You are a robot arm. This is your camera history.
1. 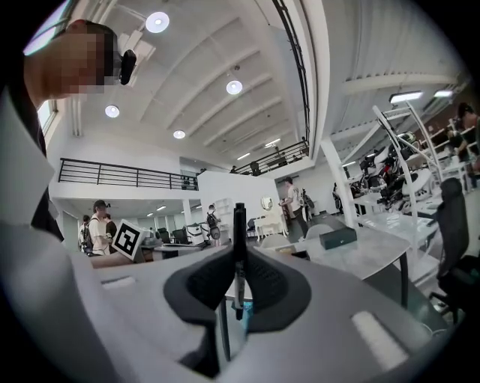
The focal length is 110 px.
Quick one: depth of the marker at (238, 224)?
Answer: 10 centimetres
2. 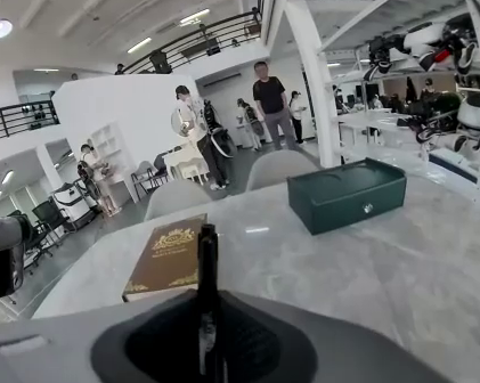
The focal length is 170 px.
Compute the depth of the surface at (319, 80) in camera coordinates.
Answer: 200 centimetres
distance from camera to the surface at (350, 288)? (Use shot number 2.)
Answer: 21 centimetres
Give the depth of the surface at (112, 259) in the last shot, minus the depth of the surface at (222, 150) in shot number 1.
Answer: -743 centimetres
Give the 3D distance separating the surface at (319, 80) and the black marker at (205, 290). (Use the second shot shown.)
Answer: 265 centimetres
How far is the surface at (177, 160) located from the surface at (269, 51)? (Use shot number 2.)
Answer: 358 centimetres
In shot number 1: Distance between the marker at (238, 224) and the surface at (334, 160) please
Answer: 324 centimetres
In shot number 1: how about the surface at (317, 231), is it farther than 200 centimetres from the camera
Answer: No
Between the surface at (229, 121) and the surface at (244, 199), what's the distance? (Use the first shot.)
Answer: 452 centimetres
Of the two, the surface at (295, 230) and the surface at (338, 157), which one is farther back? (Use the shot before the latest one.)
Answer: The surface at (295, 230)
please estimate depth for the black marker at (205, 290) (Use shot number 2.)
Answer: 9 centimetres
